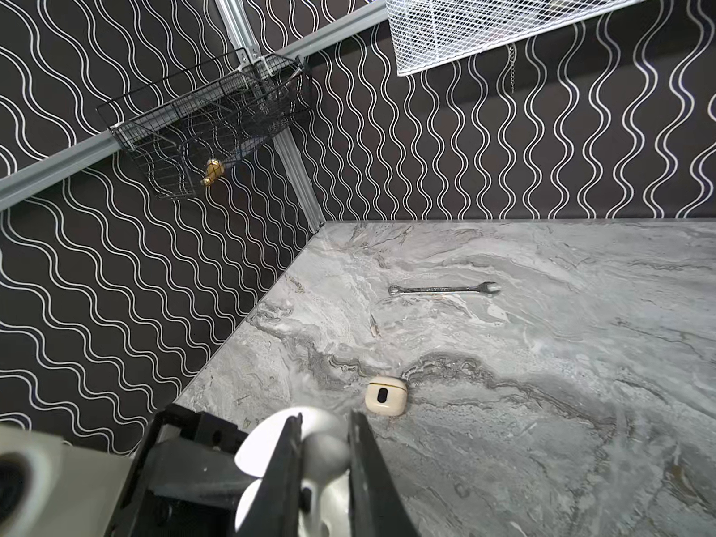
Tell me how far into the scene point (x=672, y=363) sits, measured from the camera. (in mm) Roughly 366 millimetres.
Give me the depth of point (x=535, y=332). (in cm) That's 43.5 centimetres.
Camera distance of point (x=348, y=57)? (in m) 0.599 metres from the camera.
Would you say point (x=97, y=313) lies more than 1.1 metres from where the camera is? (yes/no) No.
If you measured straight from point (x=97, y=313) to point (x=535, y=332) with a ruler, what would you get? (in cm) It comes to 66.6 centimetres.
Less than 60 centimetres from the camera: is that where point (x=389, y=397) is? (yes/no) Yes.
